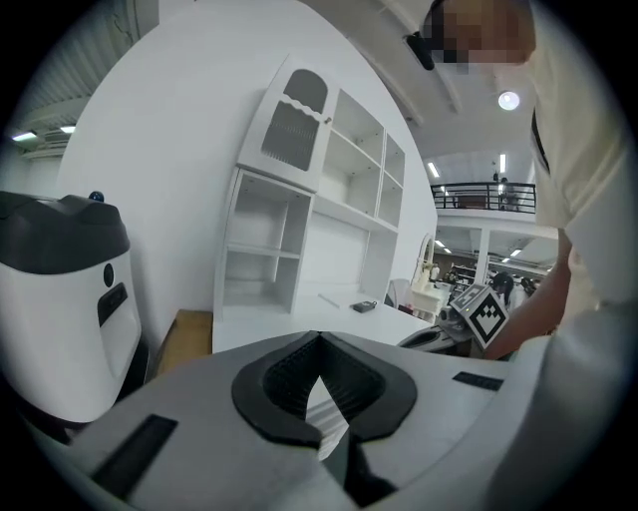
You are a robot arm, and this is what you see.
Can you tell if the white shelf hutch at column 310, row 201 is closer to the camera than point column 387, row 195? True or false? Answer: True.
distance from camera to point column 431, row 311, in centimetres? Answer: 149.2 centimetres.
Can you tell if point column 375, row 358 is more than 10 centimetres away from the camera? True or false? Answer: False.
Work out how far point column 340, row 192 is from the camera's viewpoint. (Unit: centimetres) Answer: 93.2 centimetres.
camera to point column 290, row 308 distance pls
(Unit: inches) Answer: 23.4 inches.
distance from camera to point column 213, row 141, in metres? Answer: 0.495 metres.
